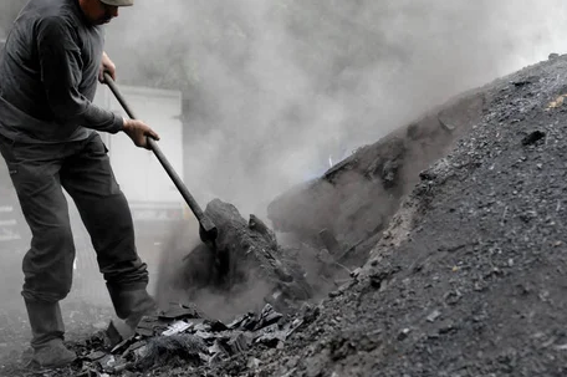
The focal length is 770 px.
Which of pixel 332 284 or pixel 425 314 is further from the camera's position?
pixel 332 284

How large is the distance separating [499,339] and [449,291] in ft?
1.05

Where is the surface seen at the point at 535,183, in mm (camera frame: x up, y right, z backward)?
(21, 1043, -3167)

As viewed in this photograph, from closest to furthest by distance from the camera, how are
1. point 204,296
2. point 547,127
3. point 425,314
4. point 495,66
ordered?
point 425,314 < point 547,127 < point 204,296 < point 495,66

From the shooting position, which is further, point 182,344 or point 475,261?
point 182,344

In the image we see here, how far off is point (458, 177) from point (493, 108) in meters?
0.80

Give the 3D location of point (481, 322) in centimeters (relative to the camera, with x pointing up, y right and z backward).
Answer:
(-45, 67, -258)

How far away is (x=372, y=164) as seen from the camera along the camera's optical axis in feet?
17.0

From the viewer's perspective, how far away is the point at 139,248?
10.4 meters

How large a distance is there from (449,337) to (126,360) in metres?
1.78

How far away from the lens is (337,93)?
10.0 meters

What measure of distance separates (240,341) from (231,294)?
1.20 metres

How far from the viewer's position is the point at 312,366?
284 centimetres

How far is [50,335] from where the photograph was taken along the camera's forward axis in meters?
4.34

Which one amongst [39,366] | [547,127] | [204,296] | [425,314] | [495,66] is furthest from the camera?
[495,66]

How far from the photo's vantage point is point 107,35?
10.9m

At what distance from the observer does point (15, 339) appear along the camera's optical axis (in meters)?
5.72

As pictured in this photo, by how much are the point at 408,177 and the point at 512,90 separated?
93cm

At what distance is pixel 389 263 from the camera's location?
10.3 feet

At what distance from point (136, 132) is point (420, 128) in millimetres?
1833

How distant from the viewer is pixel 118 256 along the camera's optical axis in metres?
4.69

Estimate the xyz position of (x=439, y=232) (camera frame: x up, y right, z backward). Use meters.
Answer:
(-0.18, 0.64, -3.16)
